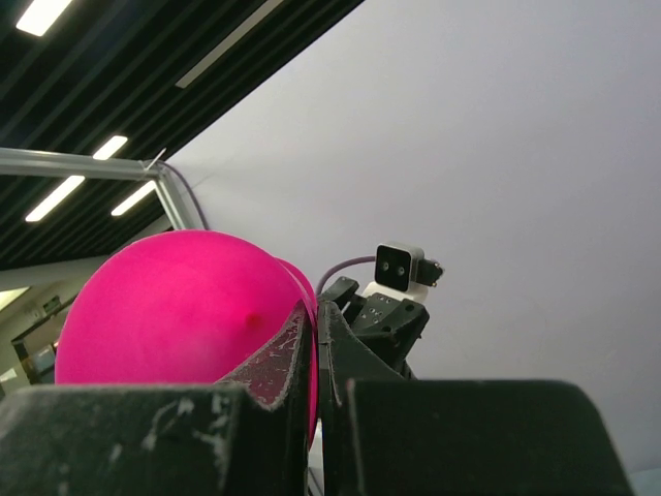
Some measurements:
Q: Report the point-to-point distance between the surface at (632,375) and the surface at (103,312). Use mm.
A: 752 millimeters.
Q: I'd like the distance from the camera to the surface at (53,282). Use mm.
A: 4125 millimeters.
Q: The surface at (337,100) from the surface at (137,107), distance? Use mm.
A: 2213 millimeters.
Q: Distance of the surface at (137,107) from the lens? Use mm.
A: 2502 millimeters.
Q: how far away is the surface at (632,375) from the camera in this shot
Use mm.
A: 624 millimeters.
